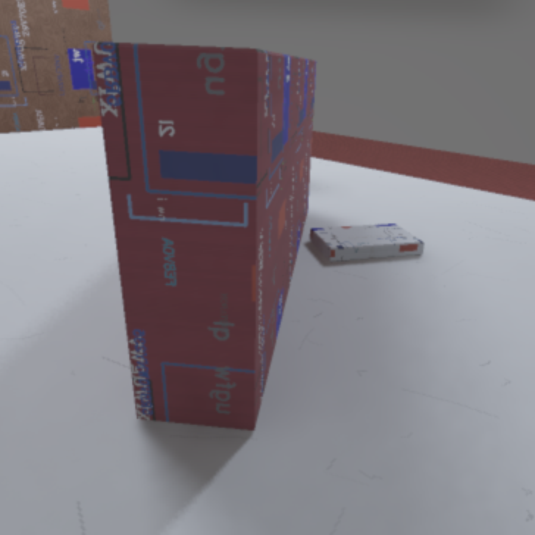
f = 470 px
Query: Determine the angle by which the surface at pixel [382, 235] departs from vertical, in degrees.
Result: 90 deg.
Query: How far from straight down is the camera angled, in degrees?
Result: 67 deg.
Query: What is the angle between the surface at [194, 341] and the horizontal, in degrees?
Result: 90 deg.
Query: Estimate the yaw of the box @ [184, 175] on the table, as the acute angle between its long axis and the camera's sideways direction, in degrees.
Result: 82 deg.
